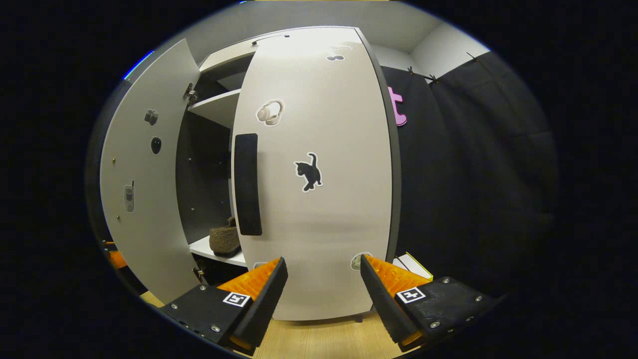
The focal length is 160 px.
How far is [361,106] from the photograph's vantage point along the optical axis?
218 millimetres

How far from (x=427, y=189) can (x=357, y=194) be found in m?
0.679

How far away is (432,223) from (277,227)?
818mm

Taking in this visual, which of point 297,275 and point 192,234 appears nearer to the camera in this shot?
point 297,275

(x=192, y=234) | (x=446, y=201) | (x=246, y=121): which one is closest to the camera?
(x=246, y=121)

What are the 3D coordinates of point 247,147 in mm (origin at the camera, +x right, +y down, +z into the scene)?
(-88, -50, 176)

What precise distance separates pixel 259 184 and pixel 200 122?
407mm

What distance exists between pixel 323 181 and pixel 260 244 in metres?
0.144

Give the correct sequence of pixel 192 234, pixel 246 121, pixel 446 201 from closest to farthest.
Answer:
1. pixel 246 121
2. pixel 192 234
3. pixel 446 201

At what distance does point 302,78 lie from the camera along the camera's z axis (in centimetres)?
21.7

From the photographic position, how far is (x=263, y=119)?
0.211 metres

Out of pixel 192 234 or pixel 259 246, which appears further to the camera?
pixel 192 234

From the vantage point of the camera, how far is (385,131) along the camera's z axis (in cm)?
21.9

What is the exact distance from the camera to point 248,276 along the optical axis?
9.7 cm

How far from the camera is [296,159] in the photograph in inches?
8.44

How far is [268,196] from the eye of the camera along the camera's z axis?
0.701ft

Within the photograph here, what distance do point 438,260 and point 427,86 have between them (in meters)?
1.298

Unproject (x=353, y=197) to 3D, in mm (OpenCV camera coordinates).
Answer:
(47, 23, 218)

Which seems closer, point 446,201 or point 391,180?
point 391,180

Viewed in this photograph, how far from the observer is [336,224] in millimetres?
218

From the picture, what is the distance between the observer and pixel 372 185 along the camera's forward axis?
21.8 centimetres

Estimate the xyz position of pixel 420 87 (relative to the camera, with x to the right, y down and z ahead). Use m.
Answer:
(0.679, -0.732, 0.724)

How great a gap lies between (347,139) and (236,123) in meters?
0.174
